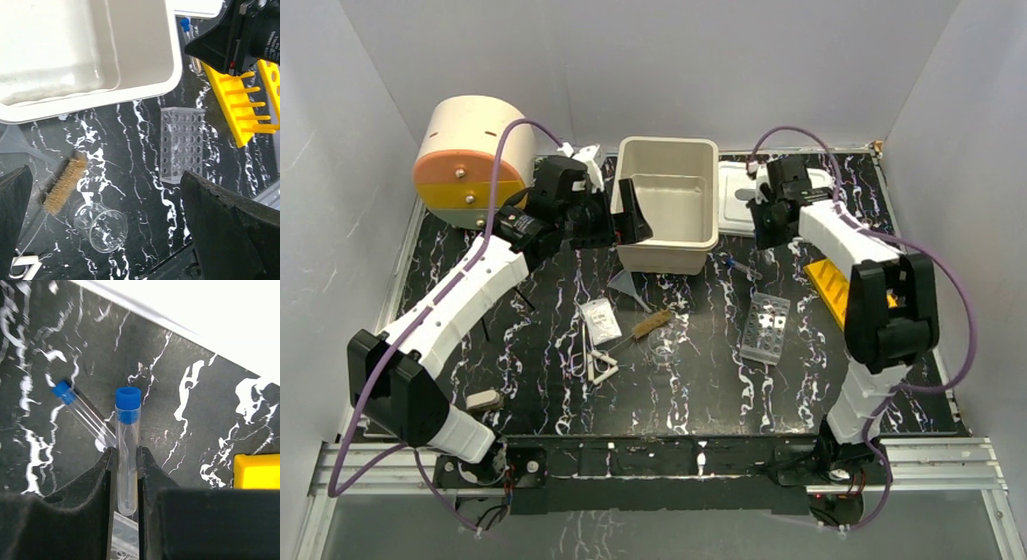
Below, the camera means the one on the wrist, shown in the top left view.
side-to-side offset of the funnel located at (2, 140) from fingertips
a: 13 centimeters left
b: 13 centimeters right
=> a
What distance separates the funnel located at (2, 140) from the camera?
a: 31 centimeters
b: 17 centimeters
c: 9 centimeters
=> a
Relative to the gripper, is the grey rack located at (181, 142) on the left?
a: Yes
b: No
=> b
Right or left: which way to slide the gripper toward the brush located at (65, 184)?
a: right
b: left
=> b
